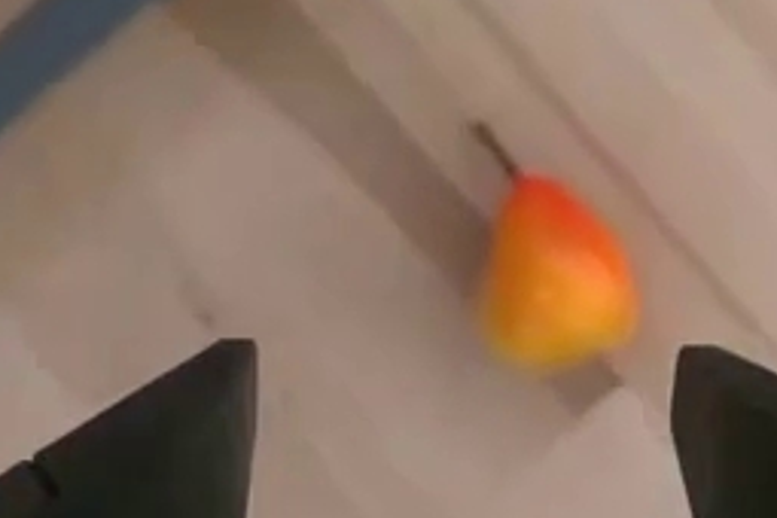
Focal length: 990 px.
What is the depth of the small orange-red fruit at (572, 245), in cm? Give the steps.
Real span ≈ 2.7 cm
Opposite edges: (487, 249), (624, 244)
Span in pixels = √((624 − 487)² + (249 − 244)²) = 137 px
Depth = focal length × real span / span in pixels = 990 × 2.7 / 137 = 19.5 cm
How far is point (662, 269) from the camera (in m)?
0.204
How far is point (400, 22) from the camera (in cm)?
20.4
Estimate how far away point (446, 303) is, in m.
0.207
